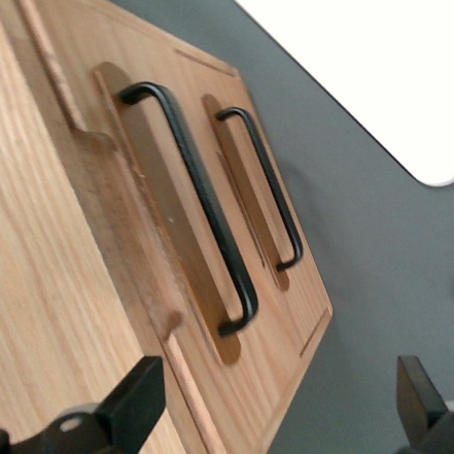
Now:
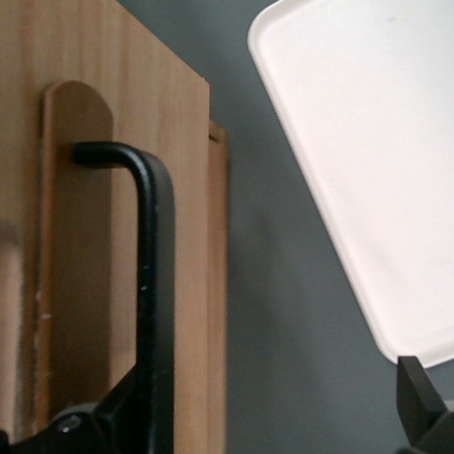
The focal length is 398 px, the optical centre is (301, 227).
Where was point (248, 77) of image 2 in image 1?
[237, 17]
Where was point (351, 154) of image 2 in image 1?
[341, 43]
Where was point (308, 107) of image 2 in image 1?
[293, 20]
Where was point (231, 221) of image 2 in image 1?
[269, 136]
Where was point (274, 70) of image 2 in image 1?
[254, 2]
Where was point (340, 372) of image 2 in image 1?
[395, 212]
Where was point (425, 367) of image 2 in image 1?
out of view
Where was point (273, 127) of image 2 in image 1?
[272, 48]
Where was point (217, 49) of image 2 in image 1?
[203, 6]
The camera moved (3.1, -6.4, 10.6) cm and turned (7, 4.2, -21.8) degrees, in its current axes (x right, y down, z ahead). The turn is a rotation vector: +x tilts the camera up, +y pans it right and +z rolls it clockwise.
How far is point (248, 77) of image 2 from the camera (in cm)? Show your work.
Match in image 1: (237, 17)
Lens distortion: small
Corrected for the turn = (237, 17) rotated by (-7, -4.2, 21.8) degrees = (282, 60)
Shift in x = 282 - 248 = 34 px
Pixels from centre = 282 - 301 = -19 px
Depth = (focal length × move right - pixels from centre × move ahead) / shift = (398 × 3.1 - (-19) × 10.6) / 34 = (1233.8 - (-201.4)) / 34 = 1435.2 / 34 = 42.2 cm
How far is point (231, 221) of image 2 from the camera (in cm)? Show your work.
Match in image 1: (269, 136)
Lens distortion: small
Corrected for the turn = (269, 136) rotated by (-7, -4.2, 21.8) degrees = (268, 174)
Shift in y = 174 - 221 = -47 px
Pixels from centre = 174 - 227 = -53 px
Depth = (focal length × move down - pixels from centre × move ahead) / shift = (398 × (-6.4) - (-53) × 10.6) / (-47) = (-2547.2 - (-561.8)) / (-47) = -1985.4 / (-47) = 42.2 cm
